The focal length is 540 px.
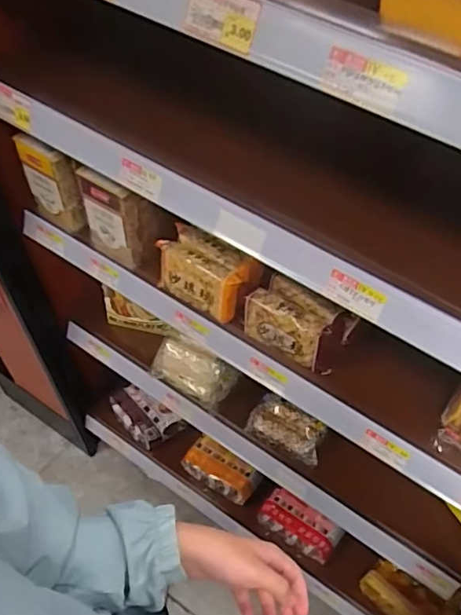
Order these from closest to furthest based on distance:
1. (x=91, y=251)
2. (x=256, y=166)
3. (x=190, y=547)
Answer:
1. (x=190, y=547)
2. (x=256, y=166)
3. (x=91, y=251)

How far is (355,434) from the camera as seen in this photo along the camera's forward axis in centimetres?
70.4

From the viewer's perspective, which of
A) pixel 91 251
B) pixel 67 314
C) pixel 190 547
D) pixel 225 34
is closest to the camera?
pixel 190 547

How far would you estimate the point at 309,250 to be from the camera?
0.569 metres

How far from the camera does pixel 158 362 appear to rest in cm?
102.3

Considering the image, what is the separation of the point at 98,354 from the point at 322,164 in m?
0.745

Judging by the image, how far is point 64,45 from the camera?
663mm

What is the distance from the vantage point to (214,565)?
16.61 inches

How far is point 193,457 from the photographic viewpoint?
4.062 ft

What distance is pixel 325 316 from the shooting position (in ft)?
2.353

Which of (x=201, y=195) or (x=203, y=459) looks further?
(x=203, y=459)

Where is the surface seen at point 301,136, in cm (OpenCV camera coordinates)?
(6.7, -15.7, 52.4)

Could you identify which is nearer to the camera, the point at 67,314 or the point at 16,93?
the point at 16,93

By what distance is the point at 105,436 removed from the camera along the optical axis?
1.380 meters

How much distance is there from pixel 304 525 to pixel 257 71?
36.42 inches

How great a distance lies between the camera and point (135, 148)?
26.86 inches

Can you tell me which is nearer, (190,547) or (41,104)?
(190,547)

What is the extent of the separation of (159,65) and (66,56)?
16.2 centimetres

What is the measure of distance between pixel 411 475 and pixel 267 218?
373 mm

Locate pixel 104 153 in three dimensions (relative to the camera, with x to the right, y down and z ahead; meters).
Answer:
(-0.152, -0.183, 0.703)

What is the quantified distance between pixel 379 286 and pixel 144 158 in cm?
32.3

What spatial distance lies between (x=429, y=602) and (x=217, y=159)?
3.155 ft

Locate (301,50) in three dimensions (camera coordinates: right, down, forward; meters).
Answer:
(0.056, -0.194, 0.440)
